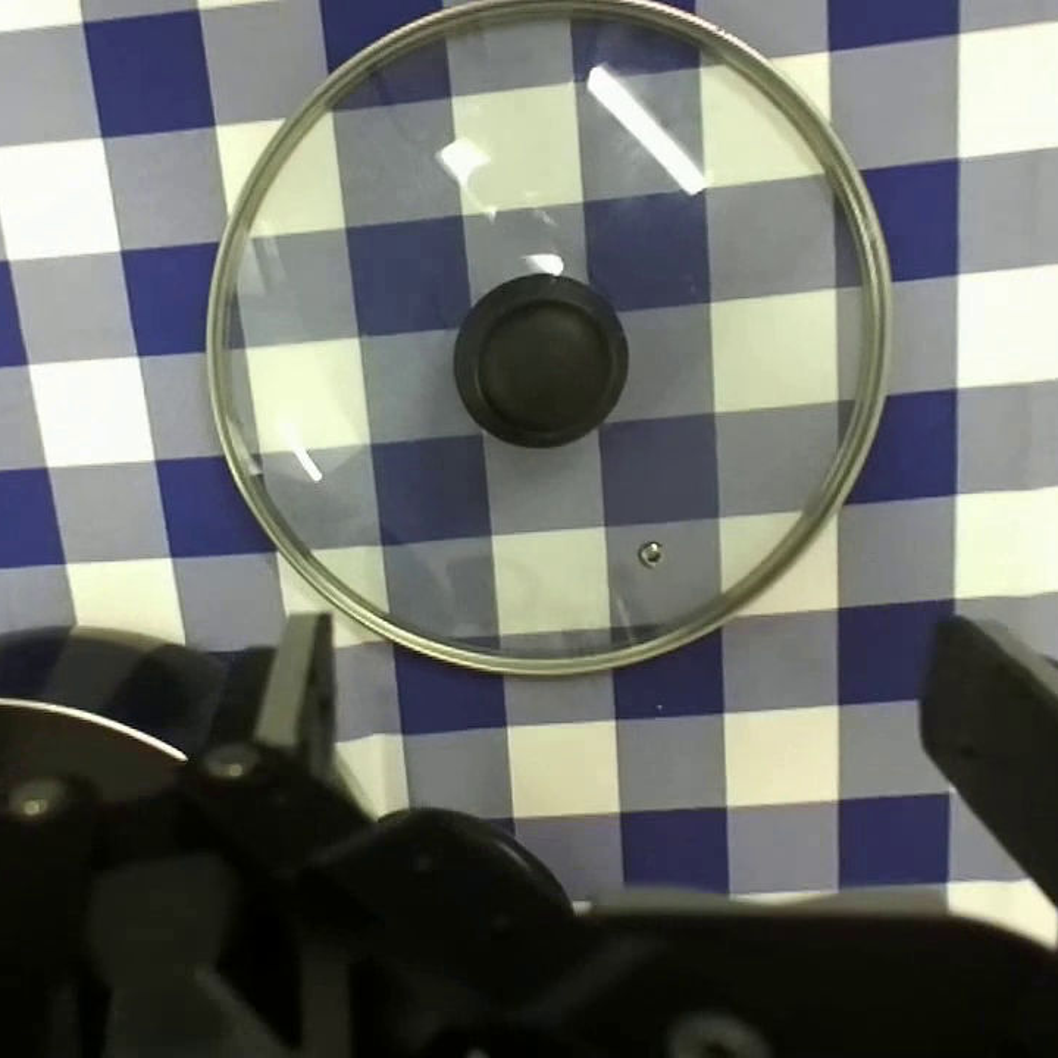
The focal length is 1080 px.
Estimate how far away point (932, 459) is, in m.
0.40
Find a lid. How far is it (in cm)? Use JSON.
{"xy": [547, 328], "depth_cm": 34.5}
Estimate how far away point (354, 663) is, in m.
0.44
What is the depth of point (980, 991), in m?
0.09
